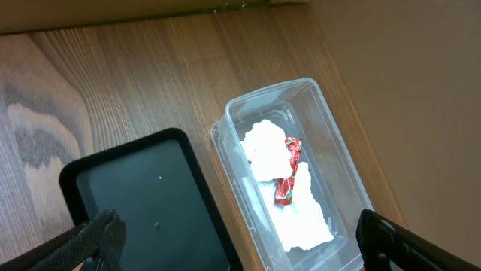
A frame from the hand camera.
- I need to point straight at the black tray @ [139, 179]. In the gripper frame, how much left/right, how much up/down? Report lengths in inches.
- left by 6.5 in, down by 6.5 in
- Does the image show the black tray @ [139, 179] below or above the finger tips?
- above
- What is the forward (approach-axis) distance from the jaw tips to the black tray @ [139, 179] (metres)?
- 0.252 m
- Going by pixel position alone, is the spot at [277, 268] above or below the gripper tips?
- below
